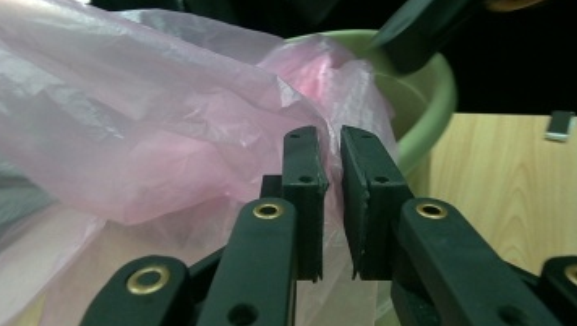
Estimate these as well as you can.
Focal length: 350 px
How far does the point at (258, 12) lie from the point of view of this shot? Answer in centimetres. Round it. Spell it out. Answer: one hundred forty-one centimetres
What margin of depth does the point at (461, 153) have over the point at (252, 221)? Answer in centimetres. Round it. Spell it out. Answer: thirty-four centimetres
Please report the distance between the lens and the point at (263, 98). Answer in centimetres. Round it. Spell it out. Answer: fourteen centimetres
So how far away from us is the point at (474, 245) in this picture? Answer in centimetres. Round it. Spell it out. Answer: six centimetres
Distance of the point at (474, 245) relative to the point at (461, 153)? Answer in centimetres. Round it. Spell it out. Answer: thirty-nine centimetres
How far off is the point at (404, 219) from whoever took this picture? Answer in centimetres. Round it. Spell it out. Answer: seven centimetres
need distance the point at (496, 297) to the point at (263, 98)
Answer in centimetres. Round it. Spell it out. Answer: eleven centimetres
